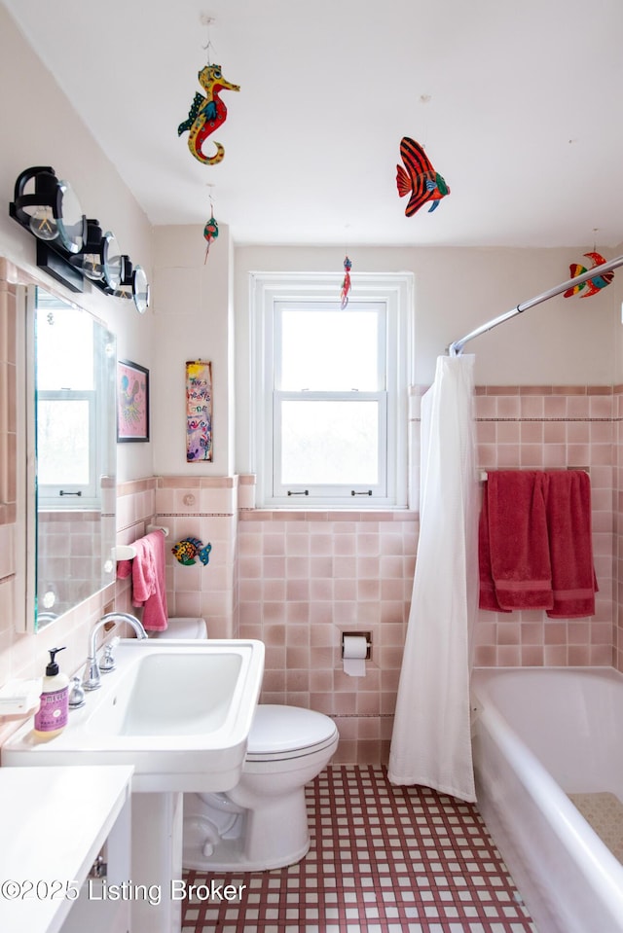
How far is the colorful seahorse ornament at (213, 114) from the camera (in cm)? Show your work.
Edges: (219, 65), (197, 160)
Real size ≈ 18.6 cm
Apparent size = √((219 - 197)² + (160 - 65)²) = 98 px
Focal length ≈ 560 px
Distance from the camera = focal length · real size / apparent size = 560 · 18.6 / 98 = 106.3 cm
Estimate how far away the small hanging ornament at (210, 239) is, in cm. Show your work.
Edges: (212, 211), (205, 264)
Real size ≈ 18.3 cm
Apparent size = √((212 - 205)² + (264 - 211)²) = 53 px
Distance from the camera = focal length · real size / apparent size = 560 · 18.3 / 53 = 193.4 cm
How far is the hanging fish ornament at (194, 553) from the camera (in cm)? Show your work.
Edges: (171, 551), (211, 551)
Real size ≈ 15.8 cm
Apparent size = 211 - 171 = 40 px
Distance from the camera = focal length · real size / apparent size = 560 · 15.8 / 40 = 221.2 cm
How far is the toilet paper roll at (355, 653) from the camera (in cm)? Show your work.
Edges: (355, 634), (355, 676)
Real size ≈ 18.3 cm
Apparent size = 676 - 634 = 42 px
Distance from the camera = focal length · real size / apparent size = 560 · 18.3 / 42 = 244.0 cm
